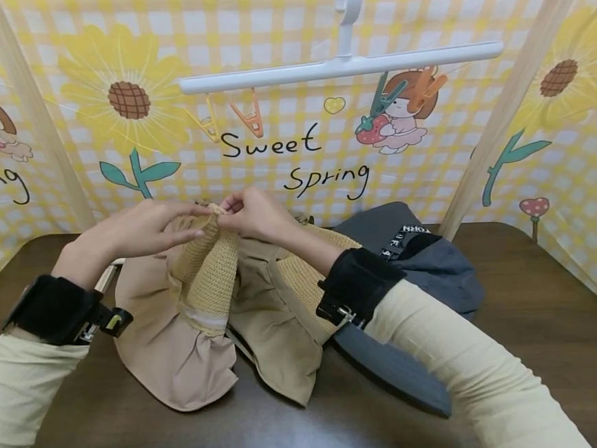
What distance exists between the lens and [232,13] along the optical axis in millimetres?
379

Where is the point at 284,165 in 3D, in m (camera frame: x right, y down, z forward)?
(-0.025, -0.111, 0.572)

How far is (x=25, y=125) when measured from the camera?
0.429m

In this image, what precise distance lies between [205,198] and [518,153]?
1.827 ft

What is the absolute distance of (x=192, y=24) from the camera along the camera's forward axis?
0.377 m

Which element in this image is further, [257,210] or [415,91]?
[415,91]

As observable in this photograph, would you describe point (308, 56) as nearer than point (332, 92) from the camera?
Yes

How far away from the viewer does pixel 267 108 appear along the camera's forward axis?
480mm

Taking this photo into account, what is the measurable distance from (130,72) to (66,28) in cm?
8.6

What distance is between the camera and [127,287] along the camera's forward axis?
0.500 metres

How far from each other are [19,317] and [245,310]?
0.289 meters

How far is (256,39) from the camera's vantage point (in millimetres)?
407

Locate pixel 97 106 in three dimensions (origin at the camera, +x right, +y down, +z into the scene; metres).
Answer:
(-0.281, -0.184, 0.436)

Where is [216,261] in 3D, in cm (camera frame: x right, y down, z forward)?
(-10.0, 5.0, 40.1)

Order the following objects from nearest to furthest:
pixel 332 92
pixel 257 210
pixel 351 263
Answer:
pixel 351 263, pixel 257 210, pixel 332 92

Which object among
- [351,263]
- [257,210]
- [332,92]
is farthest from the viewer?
[332,92]

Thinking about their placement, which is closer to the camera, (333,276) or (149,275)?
(333,276)

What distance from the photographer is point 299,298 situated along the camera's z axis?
18.95 inches

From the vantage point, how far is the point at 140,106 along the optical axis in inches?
17.32

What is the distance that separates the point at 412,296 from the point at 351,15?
1.017 feet

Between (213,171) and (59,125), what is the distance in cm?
23.8

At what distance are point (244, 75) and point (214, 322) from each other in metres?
0.321

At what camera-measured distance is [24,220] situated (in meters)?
0.597
